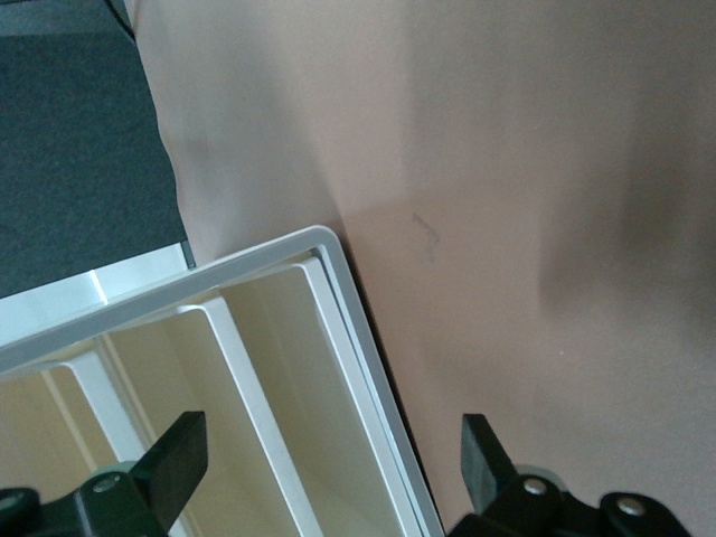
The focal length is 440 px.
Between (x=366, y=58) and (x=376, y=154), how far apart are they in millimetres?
46

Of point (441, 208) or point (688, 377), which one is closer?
point (688, 377)

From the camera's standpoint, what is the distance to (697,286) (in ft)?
0.420

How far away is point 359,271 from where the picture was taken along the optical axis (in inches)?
11.24

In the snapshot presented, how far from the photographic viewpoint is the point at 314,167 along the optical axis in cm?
28.3

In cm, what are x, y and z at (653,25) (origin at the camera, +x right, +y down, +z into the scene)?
(7.8, -6.6, 11.4)

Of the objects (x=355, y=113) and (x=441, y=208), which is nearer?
(x=441, y=208)

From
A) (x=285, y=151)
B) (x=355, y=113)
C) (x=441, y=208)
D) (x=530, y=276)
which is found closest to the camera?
(x=530, y=276)

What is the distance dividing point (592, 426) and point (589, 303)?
0.186 ft

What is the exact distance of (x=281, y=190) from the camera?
1.104 feet

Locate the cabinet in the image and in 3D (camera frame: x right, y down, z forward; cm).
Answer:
[335,336], at (-1.7, 4.1, 28.7)

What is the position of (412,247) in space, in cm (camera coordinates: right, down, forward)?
(2.7, -1.4, 23.2)

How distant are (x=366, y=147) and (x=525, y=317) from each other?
0.119 metres

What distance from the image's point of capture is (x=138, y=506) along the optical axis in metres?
0.096

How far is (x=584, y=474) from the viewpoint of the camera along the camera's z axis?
7.47 inches

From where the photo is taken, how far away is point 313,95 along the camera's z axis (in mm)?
254

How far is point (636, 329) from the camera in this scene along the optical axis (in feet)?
0.485

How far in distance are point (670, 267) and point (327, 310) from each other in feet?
0.634
